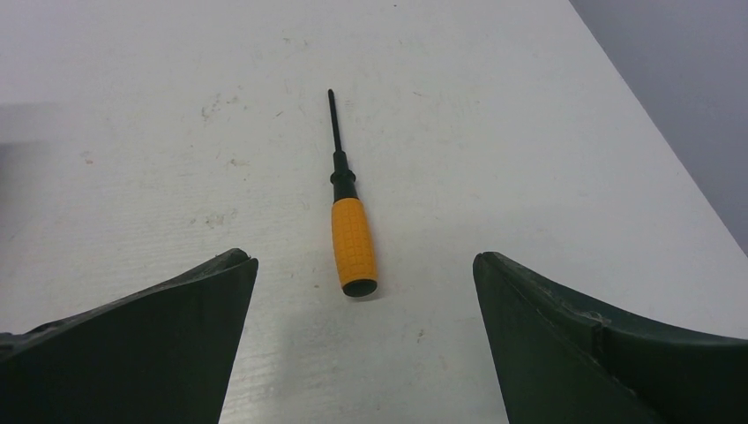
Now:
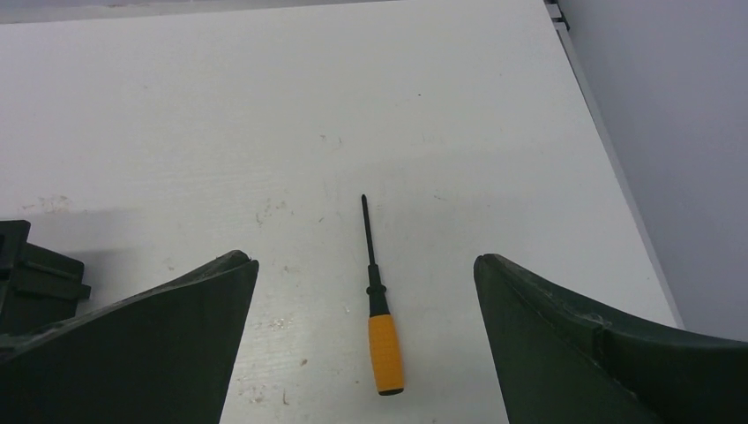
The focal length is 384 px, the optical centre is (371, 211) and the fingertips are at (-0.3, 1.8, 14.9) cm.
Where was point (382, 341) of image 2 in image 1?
[348, 225]
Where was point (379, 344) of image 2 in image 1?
[344, 229]
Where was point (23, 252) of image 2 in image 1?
out of view
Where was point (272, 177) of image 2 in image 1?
[224, 74]
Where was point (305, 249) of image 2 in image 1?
[258, 143]
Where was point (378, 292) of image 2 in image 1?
[345, 178]
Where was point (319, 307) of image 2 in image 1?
[271, 202]
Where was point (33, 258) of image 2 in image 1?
out of view
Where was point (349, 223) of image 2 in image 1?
[313, 117]
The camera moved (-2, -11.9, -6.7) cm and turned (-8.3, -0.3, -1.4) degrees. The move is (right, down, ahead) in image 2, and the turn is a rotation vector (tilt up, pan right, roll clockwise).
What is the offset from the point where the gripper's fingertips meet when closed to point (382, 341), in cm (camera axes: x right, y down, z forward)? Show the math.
Same point in image 1: (348, 225)
Lens distortion: small
Without the rotation = (348, 225) rotated by (8.3, 0.3, 1.4) degrees = (350, 169)
Parallax in y = 169 − 341 = -172 px
Pixels from centre = 169 − 211 = -42 px
Depth = (focal length × move down − pixels from centre × move ahead) / parallax = (384 × (-11.9) − (-42) × (-6.7)) / (-172) = (-4569.6 − 281.4) / (-172) = -4851 / (-172) = 28.2 cm
Right of the camera = (x − centre x) × depth / focal length = (382 − 371) × 28.2 / 384 = 0.8 cm
Down from the camera = (y − centre y) × depth / focal length = (341 − 211) × 28.2 / 384 = 9.5 cm
From the fingertips = (right, down, depth) − fingertips = (0.8, 9.5, 28.2) − (-0.3, 1.8, 14.9) = (1.1, 7.7, 13.3) cm
If I closed now, would that point be between the fingertips? no
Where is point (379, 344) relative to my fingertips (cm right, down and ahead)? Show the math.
Same point in image 1: (344, 229)
Lens distortion: small
Without the rotation = (344, 229) rotated by (8.3, 0.3, 1.4) degrees = (346, 173)
Parallax in y = 173 − 344 = -171 px
Pixels from centre = 173 − 211 = -38 px
Depth = (focal length × move down − pixels from centre × move ahead) / parallax = (384 × (-11.9) − (-38) × (-6.7)) / (-171) = (-4569.6 − 254.6) / (-171) = -4824.2 / (-171) = 28.2 cm
Right of the camera = (x − centre x) × depth / focal length = (379 − 371) × 28.2 / 384 = 0.6 cm
Down from the camera = (y − centre y) × depth / focal length = (344 − 211) × 28.2 / 384 = 9.8 cm
From the fingertips = (right, down, depth) − fingertips = (0.6, 9.8, 28.2) − (-0.3, 1.8, 14.9) = (0.9, 8.0, 13.3) cm
If I closed now, would that point be between the fingertips? no
